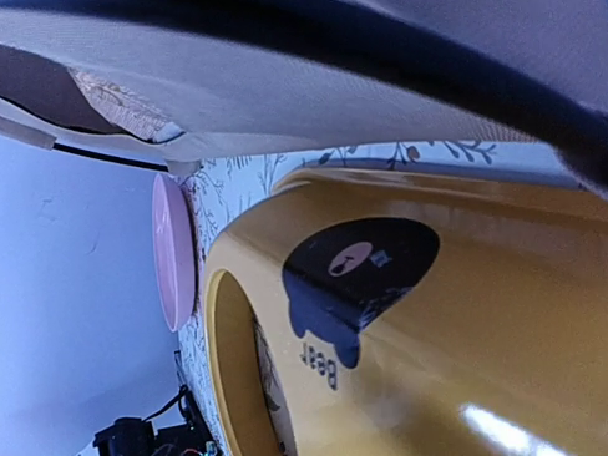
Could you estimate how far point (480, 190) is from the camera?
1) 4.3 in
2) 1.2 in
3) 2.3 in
1
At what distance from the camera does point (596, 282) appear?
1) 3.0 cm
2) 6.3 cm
2
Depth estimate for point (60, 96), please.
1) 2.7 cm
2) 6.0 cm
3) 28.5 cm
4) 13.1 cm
3
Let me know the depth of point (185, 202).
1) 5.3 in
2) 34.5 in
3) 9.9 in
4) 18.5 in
4
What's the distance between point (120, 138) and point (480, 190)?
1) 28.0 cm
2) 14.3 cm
1
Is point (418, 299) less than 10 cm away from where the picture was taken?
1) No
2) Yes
2
